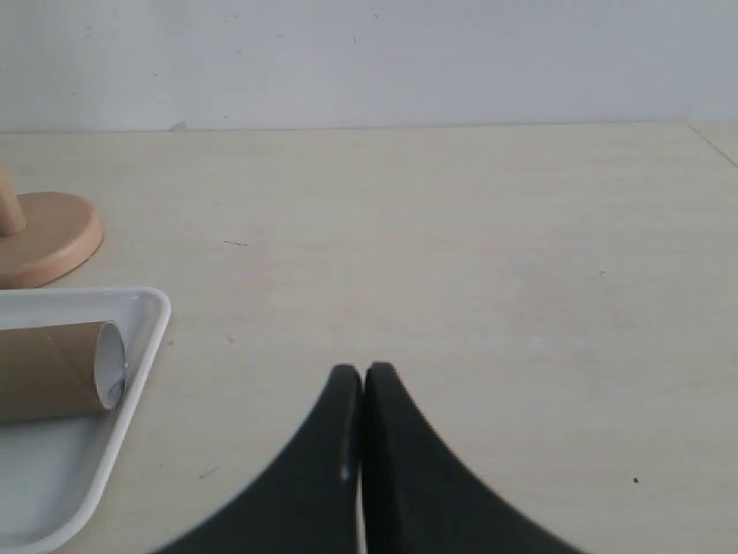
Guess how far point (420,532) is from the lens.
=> 0.062 m
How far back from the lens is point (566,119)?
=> 0.671 m
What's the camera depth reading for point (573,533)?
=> 0.273 m
